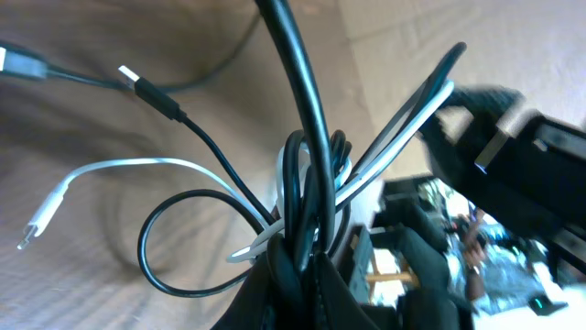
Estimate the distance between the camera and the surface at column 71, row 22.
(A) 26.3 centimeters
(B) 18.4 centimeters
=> B
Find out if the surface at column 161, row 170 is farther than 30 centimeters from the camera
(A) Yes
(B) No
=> B
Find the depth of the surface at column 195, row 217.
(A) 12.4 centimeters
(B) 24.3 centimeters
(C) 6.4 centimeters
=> B
